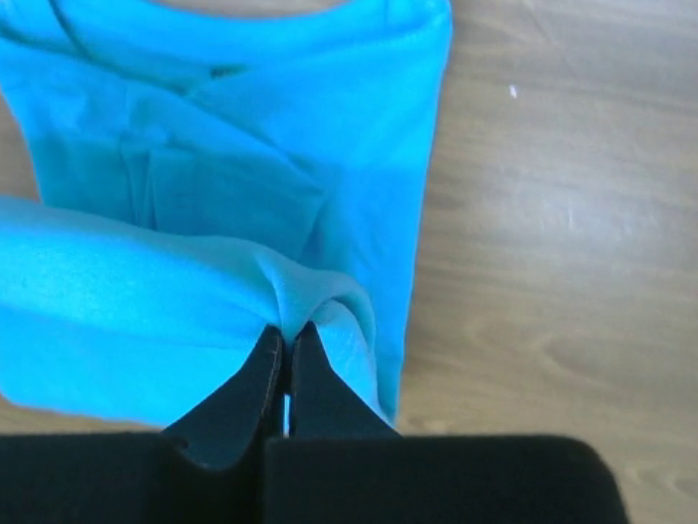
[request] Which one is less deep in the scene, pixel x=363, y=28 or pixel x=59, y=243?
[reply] The closer one is pixel x=59, y=243.
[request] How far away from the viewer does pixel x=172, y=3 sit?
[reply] 9.4 in, roughly.
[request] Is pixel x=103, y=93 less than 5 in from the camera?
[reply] No
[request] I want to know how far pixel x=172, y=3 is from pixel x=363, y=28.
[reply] 3.3 in or so.
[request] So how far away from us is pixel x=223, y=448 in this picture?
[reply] 2.8 in, roughly.
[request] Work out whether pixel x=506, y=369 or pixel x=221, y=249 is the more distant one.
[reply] Pixel x=506, y=369, it's more distant.
